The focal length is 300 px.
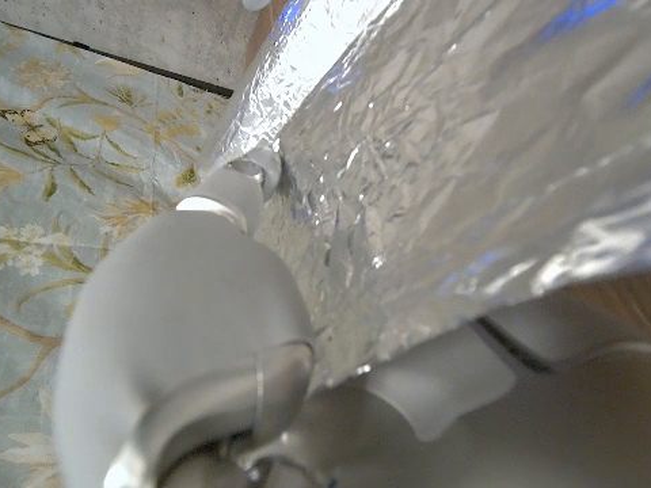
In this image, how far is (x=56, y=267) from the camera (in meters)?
0.40

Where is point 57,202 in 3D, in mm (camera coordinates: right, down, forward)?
(-390, -55, 444)

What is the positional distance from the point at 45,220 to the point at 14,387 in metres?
0.21

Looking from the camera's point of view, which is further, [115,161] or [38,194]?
[115,161]

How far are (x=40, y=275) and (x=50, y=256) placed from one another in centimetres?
2.8

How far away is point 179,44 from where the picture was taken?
2.482 feet

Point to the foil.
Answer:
(483, 151)

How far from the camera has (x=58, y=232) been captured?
0.42 meters

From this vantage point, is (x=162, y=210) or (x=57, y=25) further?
(x=57, y=25)

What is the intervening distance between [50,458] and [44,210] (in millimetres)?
299

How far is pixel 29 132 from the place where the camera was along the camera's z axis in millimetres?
487

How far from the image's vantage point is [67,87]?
0.56 metres

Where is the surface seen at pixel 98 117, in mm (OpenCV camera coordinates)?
(-414, -212, 559)

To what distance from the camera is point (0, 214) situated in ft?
1.30

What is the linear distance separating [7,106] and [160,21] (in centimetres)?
37.5

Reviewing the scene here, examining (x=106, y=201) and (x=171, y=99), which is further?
(x=171, y=99)

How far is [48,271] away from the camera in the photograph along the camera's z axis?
38.7 cm

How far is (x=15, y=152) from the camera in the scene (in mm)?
455
